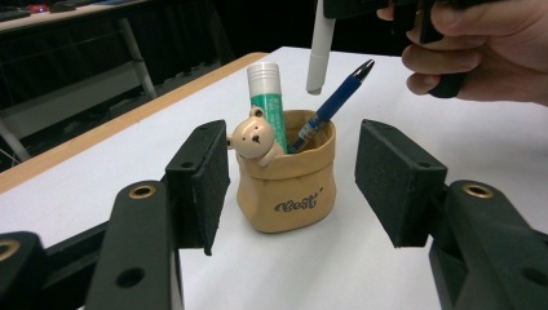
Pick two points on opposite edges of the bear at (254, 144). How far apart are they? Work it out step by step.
Actual span ~ 3.2 cm
Edges: (241, 123), (266, 163)
Apparent span = sqrt((266 - 241)**2 + (163 - 123)**2) = 47 px
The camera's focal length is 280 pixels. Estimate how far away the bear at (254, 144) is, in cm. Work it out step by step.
Depth = focal length * actual span / apparent span = 280 * 3.2 / 47 = 19.1 cm
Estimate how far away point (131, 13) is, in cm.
110.6
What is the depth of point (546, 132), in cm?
30.2
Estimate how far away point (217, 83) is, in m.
0.53
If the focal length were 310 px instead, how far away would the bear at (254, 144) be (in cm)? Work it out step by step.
Depth = focal length * actual span / apparent span = 310 * 3.2 / 47 = 21.1 cm
